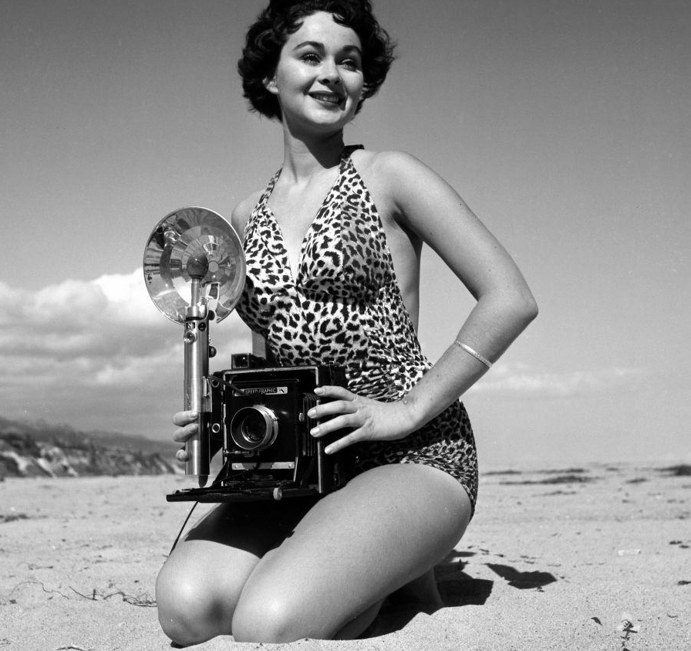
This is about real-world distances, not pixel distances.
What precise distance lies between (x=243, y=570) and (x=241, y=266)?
3.00 feet

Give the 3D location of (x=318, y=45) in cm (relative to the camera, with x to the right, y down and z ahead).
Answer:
(-9, -94, 291)

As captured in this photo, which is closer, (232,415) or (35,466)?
(232,415)

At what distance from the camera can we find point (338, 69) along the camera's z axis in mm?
2910

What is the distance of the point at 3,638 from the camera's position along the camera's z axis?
2678 millimetres

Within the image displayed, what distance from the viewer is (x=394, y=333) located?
276cm

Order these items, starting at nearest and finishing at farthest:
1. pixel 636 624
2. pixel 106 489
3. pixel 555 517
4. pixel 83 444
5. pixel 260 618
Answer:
pixel 260 618 < pixel 636 624 < pixel 555 517 < pixel 106 489 < pixel 83 444

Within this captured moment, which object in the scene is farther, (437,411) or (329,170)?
(329,170)

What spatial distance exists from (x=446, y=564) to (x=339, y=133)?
6.73 ft

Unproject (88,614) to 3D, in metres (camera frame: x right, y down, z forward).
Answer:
(-0.91, 1.02, 3.04)

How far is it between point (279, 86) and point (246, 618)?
179 centimetres

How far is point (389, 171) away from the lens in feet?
9.23

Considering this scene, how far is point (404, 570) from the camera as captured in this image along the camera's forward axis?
8.02 feet

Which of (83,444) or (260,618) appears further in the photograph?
(83,444)

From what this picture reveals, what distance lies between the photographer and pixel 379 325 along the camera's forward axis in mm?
2723

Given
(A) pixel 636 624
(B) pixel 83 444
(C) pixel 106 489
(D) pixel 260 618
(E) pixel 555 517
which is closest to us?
(D) pixel 260 618

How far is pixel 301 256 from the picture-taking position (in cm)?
276

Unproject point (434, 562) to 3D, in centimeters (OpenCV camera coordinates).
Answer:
(27, 72, 262)

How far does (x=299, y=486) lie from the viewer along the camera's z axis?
95.0 inches

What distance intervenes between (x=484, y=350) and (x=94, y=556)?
2.60 m

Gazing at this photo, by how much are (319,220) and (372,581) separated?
1128 mm

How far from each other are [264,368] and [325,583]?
2.04ft

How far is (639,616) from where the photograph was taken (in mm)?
2777
